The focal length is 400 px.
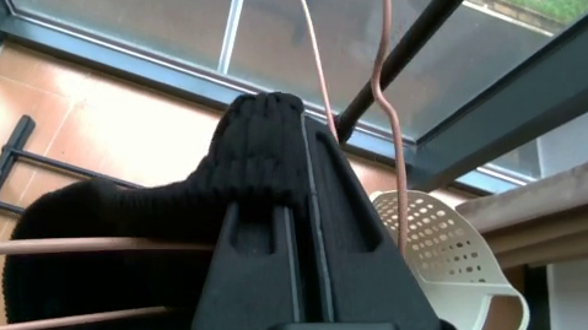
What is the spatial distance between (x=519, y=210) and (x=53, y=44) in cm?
150.3

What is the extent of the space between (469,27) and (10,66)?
1364 mm

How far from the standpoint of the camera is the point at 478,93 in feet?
3.88

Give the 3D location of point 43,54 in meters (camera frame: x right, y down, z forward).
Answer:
(-0.843, -0.371, 1.235)

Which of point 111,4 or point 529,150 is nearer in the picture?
point 111,4

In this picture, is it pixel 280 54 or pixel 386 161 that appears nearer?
pixel 280 54

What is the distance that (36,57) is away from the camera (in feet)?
4.01

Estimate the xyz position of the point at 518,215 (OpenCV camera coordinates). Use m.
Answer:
(0.617, 0.138, 1.154)

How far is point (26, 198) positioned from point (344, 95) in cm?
102.4

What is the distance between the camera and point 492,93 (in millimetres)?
1117

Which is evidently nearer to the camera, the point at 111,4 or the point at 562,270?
the point at 111,4

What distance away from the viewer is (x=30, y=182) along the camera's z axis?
1.09 m

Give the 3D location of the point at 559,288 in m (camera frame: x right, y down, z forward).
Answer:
(0.839, 0.393, 1.349)

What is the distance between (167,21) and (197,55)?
6.30 inches

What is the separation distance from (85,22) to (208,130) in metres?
0.55

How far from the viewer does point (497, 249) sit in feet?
4.19

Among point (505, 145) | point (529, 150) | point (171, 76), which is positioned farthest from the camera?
point (529, 150)

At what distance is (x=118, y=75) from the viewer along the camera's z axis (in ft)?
4.16

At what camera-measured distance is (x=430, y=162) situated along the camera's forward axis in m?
1.34

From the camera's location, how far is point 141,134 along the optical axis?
1.24 m

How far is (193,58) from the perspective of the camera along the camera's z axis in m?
1.30

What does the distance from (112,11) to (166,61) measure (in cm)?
23.1

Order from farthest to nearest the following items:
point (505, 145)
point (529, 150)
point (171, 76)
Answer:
point (529, 150), point (171, 76), point (505, 145)
